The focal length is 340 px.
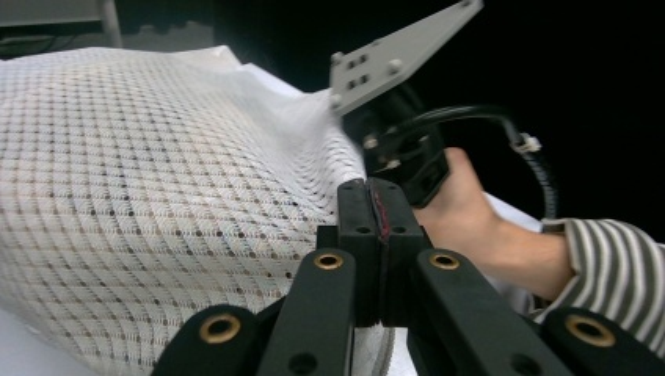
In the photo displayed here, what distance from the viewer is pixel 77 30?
5.027 feet

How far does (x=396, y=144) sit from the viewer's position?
19.5cm

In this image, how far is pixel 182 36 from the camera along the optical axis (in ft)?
6.57

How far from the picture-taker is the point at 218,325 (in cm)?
5.9

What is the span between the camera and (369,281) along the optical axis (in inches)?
3.34

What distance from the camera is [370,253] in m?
0.08

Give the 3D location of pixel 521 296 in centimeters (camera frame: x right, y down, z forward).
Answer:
(17.2, 9.9, 30.9)

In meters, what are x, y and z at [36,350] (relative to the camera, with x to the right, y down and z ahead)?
(-0.167, 0.092, 0.191)

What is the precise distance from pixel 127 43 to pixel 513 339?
221.9 cm

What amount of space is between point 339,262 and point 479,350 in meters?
0.03

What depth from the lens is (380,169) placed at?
0.20 metres

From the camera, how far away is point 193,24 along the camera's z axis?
7.030 feet

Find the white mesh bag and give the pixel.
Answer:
(159, 206)
